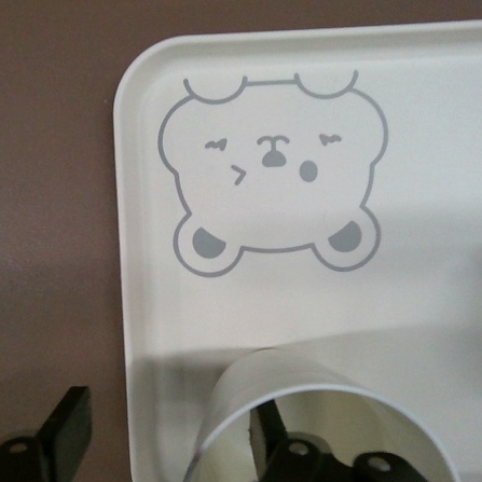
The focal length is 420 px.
> Report fingertip-to-cup range.
[A] 7.2 centimetres
[B] 3.7 centimetres
A
> Tell me the distance from the viewpoint to the tray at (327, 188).
[A] 12.6 centimetres
[B] 18.9 centimetres
[C] 28.4 centimetres
B
> How do I reposition the tool tip sideways and up or down so it's aimed at the tray?
[A] left 7.0 centimetres, then up 9.4 centimetres
[B] left 7.0 centimetres, then down 9.4 centimetres
[C] right 7.0 centimetres, then down 9.4 centimetres
[D] right 7.0 centimetres, then up 9.4 centimetres
D
